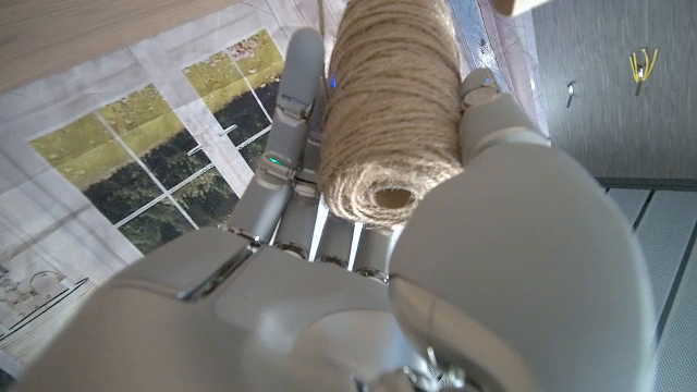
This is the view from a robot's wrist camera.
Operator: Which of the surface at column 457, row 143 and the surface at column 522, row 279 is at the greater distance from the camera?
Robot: the surface at column 457, row 143
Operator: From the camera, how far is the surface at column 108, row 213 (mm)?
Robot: 340 millimetres
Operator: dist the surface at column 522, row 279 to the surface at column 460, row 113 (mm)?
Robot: 64 millimetres
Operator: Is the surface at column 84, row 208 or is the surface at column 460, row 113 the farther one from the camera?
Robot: the surface at column 84, row 208
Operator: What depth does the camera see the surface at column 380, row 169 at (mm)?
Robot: 84 millimetres
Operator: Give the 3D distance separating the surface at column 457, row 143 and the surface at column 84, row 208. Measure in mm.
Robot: 470 millimetres
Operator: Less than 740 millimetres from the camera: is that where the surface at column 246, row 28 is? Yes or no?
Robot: yes
